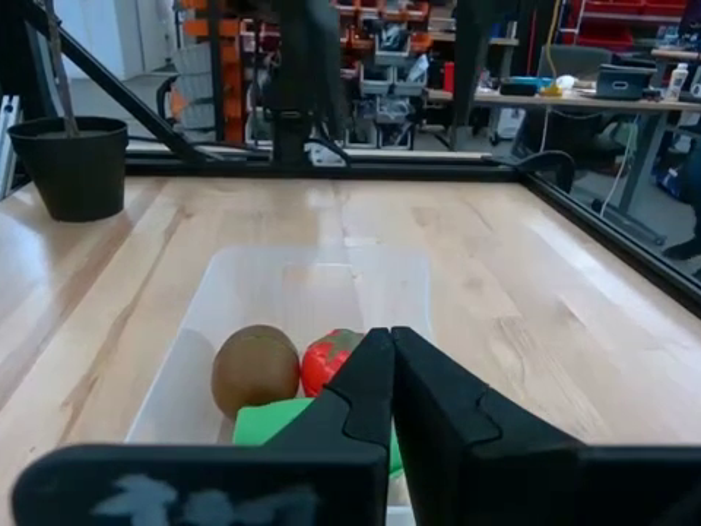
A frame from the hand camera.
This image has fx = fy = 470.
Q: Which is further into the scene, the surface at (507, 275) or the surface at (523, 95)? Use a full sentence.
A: Comparing how far the surface at (507, 275) and the surface at (523, 95) are from the camera, the farther is the surface at (523, 95).
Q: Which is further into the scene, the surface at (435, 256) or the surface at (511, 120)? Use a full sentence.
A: Comparing how far the surface at (435, 256) and the surface at (511, 120) are from the camera, the farther is the surface at (511, 120).
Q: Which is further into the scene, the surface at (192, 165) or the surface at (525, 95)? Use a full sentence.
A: Comparing how far the surface at (192, 165) and the surface at (525, 95) are from the camera, the farther is the surface at (525, 95).
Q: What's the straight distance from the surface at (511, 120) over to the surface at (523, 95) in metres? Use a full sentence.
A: The estimated distance from the surface at (523, 95) to the surface at (511, 120) is 1.285 meters.
